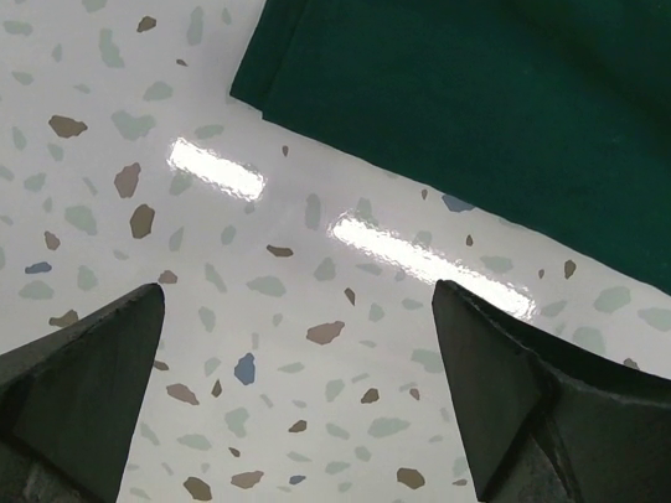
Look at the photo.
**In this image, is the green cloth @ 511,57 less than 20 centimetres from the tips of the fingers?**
yep

